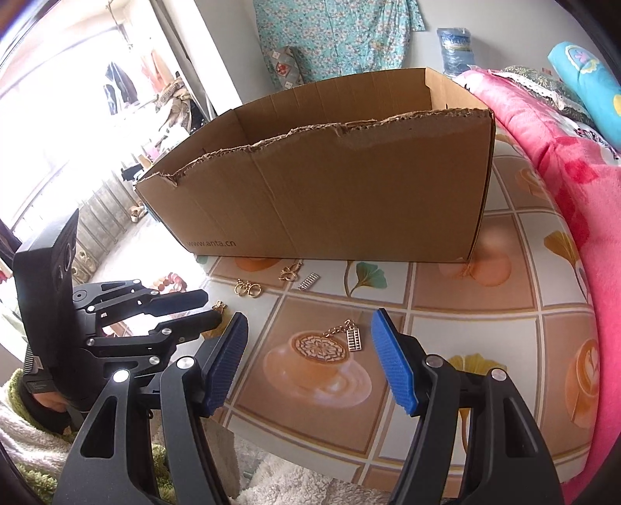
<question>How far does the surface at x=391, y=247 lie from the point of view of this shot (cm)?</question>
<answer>about 16 centimeters</answer>
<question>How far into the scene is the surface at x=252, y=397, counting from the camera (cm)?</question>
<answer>about 14 centimeters</answer>
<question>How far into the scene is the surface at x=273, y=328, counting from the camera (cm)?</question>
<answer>about 17 centimeters</answer>
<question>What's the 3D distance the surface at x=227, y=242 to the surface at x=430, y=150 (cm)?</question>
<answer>about 19 centimeters</answer>
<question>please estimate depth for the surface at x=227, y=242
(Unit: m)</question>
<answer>about 0.22 meters</answer>
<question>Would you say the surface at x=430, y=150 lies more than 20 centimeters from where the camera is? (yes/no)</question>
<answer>no</answer>
